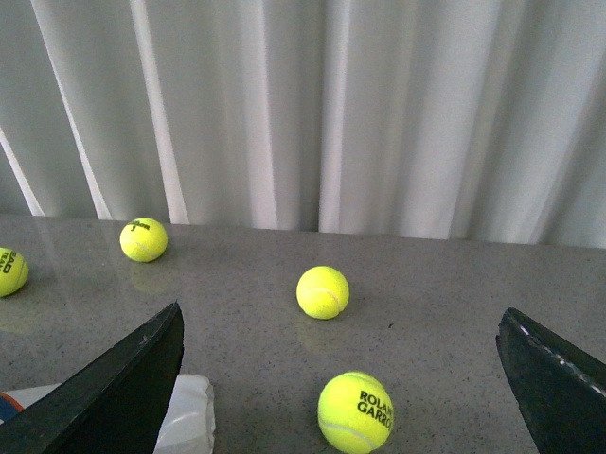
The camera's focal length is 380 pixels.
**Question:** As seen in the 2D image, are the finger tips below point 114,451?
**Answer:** no

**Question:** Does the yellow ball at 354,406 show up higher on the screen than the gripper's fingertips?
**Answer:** no

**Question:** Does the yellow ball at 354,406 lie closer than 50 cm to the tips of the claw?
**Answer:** yes

